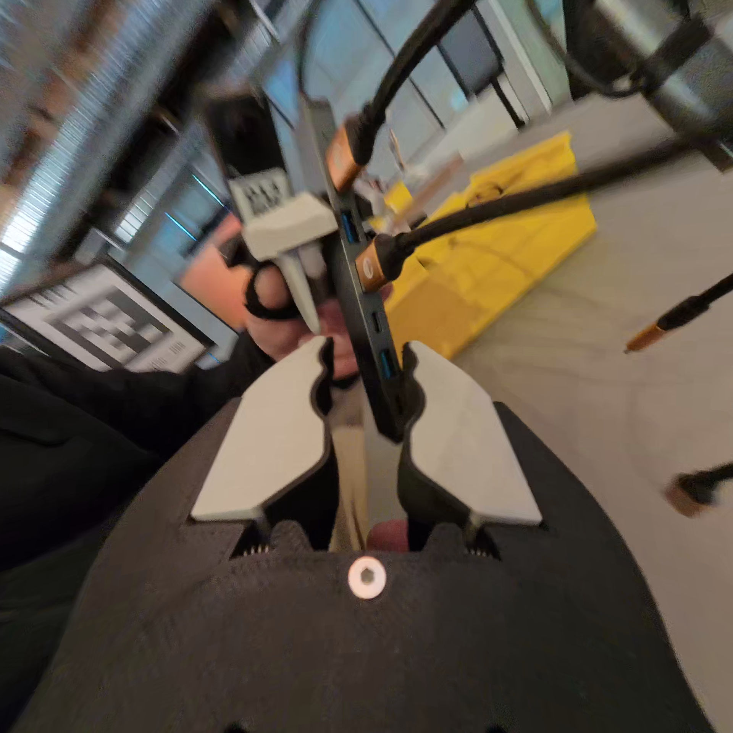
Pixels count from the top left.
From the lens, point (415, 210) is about 162.7 centimeters away.
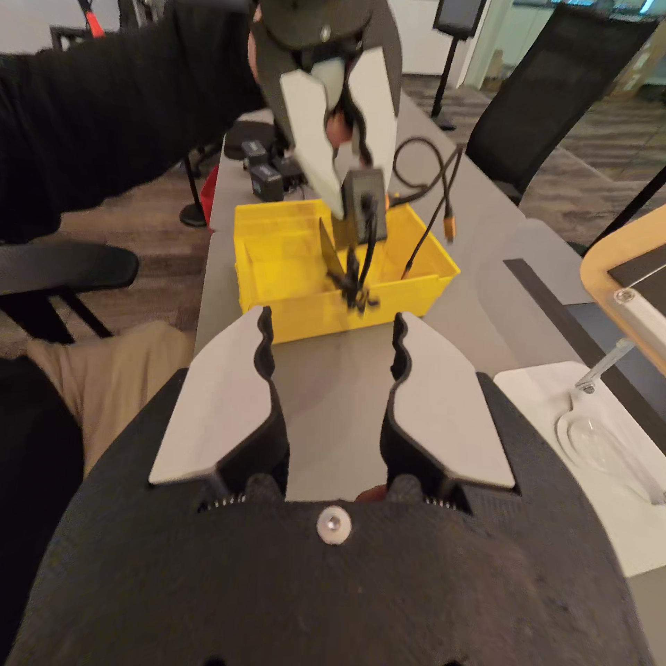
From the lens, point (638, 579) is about 27.4 centimeters away.
